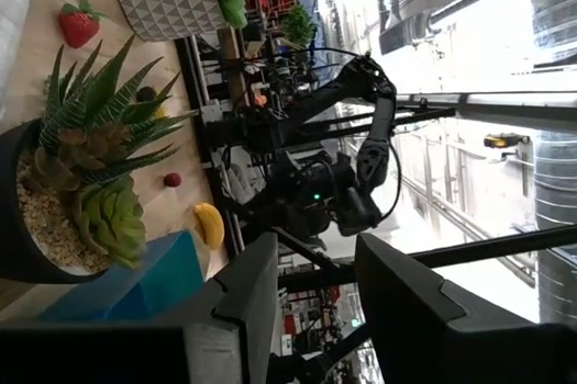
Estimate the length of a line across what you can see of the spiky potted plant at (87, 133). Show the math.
Real size ≈ 13.8 cm
Opposite edges: (35, 281), (116, 53)
Size in pixels = √((116 - 35)² + (281 - 53)²) = 242 px
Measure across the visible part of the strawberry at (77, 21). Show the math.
Real size ≈ 3.4 cm
Opposite edges: (64, 32), (92, 10)
Size in pixels = √((92 - 64)² + (32 - 10)²) = 36 px
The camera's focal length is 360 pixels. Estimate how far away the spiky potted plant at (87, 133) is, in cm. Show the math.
Distance = focal length × real size / size in pixels = 360 × 13.8 / 242 = 20.5 cm
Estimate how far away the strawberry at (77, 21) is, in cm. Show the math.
Distance = focal length × real size / size in pixels = 360 × 3.4 / 36 = 34.0 cm
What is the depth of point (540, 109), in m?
2.179
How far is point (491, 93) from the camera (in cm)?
266.5
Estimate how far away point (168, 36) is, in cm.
52.9
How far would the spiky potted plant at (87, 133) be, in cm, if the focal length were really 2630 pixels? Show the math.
Distance = focal length × real size / size in pixels = 2630 × 13.8 / 242 = 150.0 cm
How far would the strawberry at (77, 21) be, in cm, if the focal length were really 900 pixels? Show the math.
Distance = focal length × real size / size in pixels = 900 × 3.4 / 36 = 85.0 cm
